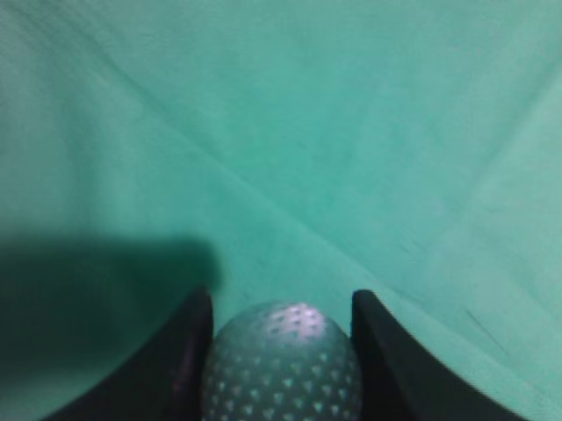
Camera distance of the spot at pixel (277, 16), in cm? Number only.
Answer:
18.2
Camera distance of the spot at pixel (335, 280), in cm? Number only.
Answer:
19.1
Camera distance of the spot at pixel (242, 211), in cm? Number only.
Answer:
18.8
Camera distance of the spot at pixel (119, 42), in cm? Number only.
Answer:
18.4
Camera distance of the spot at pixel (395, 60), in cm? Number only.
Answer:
18.2
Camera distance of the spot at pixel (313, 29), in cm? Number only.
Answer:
18.2
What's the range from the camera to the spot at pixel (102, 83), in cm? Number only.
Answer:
18.6
